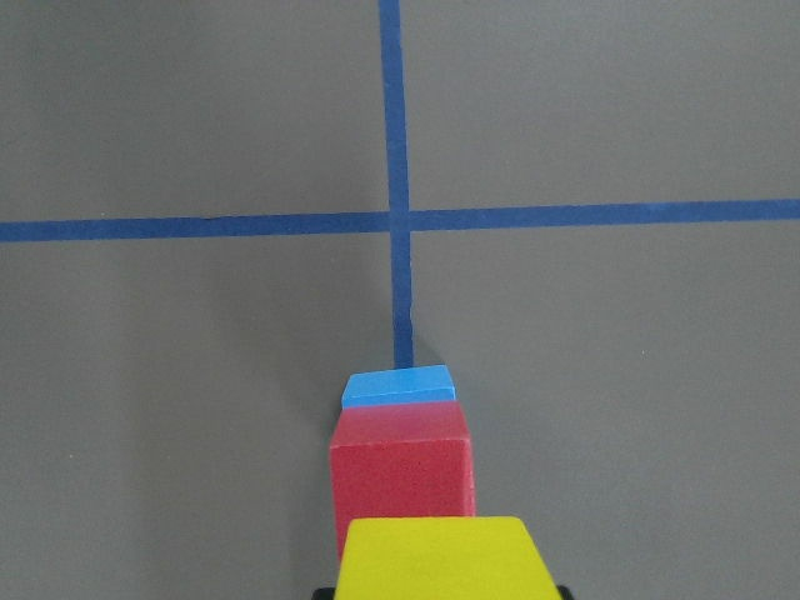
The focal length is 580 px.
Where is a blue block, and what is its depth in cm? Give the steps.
Location: (396, 386)
Edge pixels: (344, 391), (452, 382)
Size in the image = sqrt((452 - 344)^2 + (391 - 382)^2) = 108 px
Physical size ≈ 4.8 cm
Depth = focal length * physical size / size in the image = 580 * 4.8 / 108 = 25.8 cm
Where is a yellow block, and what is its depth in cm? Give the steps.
Location: (448, 560)
Edge pixels: (343, 558), (541, 558)
Size in the image = 541 - 343 = 198 px
Physical size ≈ 4.8 cm
Depth = focal length * physical size / size in the image = 580 * 4.8 / 198 = 14.1 cm
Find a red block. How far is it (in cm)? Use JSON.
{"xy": [403, 480], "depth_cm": 20.9}
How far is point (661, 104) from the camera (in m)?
0.276
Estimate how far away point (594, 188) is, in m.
0.280
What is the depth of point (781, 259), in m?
0.283
